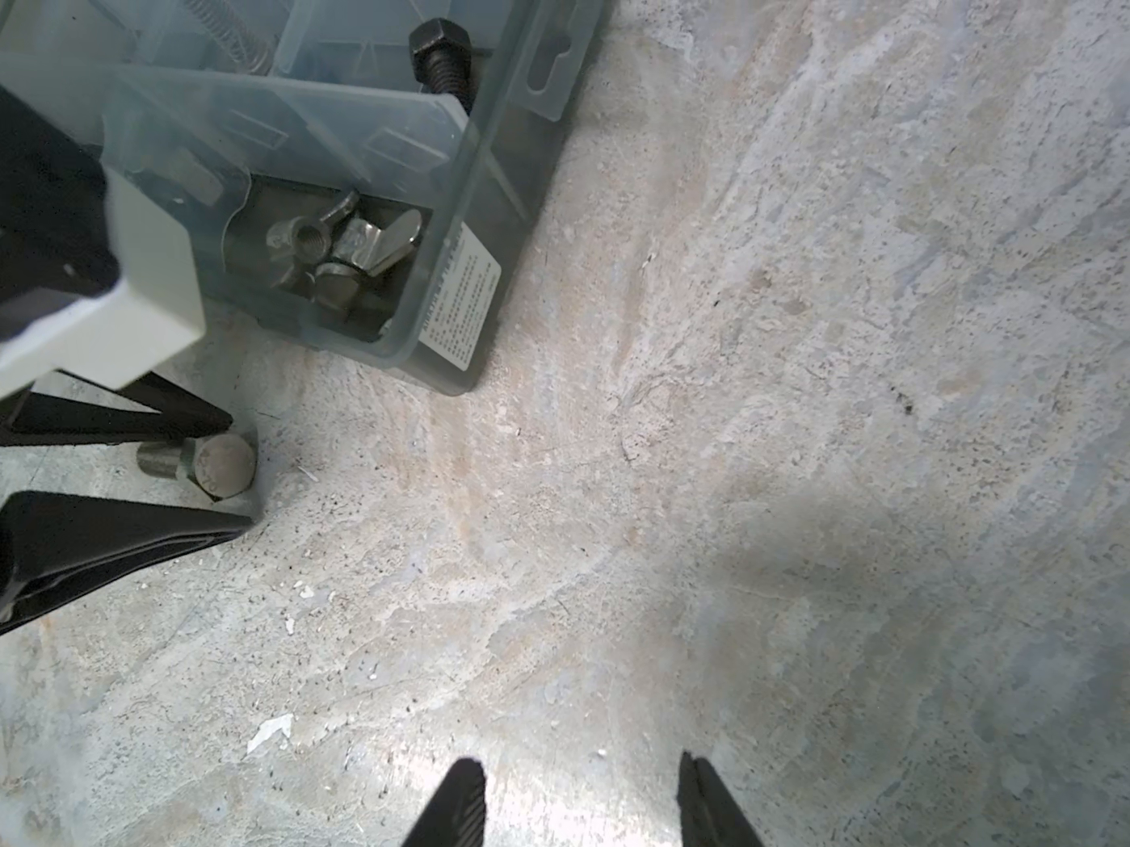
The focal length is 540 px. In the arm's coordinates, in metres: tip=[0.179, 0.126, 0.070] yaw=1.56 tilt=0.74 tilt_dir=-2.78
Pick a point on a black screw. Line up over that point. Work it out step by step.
Black screw: at (443, 51)
Going straight down, the gripper lands at: (639, 715)
Offset right in the image ~ -0.061 m
Offset up in the image ~ 0.213 m
Image right, in the arm's axes = (cos(yaw), sin(yaw)) = (cos(1.56), sin(1.56)) = (0.011, 1.000)
Image up, in the arm's axes = (-sin(yaw), cos(yaw)) = (-1.000, 0.011)
Move = offset right * image right + offset up * image up = -0.061 * (0.011, 1.000) + 0.213 * (-1.000, 0.011) = (-0.214, -0.059) m
Target = tip + move = (0.179, 0.126) + (-0.214, -0.059) = (-0.035, 0.067) m
Length of the move = sqrt((-0.214)**2 + (-0.059)**2) = 0.222 m
Already lined up (within 0.02 m)? 0.222 >= 0.02, so no
